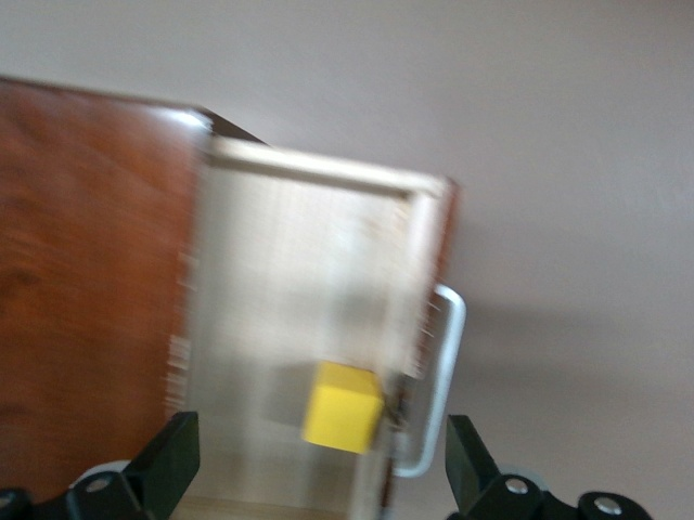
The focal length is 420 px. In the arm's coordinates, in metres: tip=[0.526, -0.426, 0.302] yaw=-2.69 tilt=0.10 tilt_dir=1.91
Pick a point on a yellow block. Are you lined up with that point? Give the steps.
Yellow block: at (342, 406)
Going straight down, the gripper lands at: (340, 295)
Error right in the image ≈ 0.001 m
Error up in the image ≈ -0.071 m
Image right, in the arm's axes = (cos(yaw), sin(yaw)) = (cos(-2.69), sin(-2.69)) = (-0.900, -0.436)
Image up, in the arm's axes = (-sin(yaw), cos(yaw)) = (0.436, -0.900)
Move = error right · image right + error up · image up = 0.001 · (-0.900, -0.436) + (-0.071) · (0.436, -0.900) = (-0.032, 0.063) m
Goal = tip + move = (0.526, -0.426) + (-0.032, 0.063) = (0.494, -0.363) m
Length of the move = √((-0.032)² + 0.063²) = 0.071 m
Lined up (within 0.02 m)? 0.071 ≥ 0.02, so no
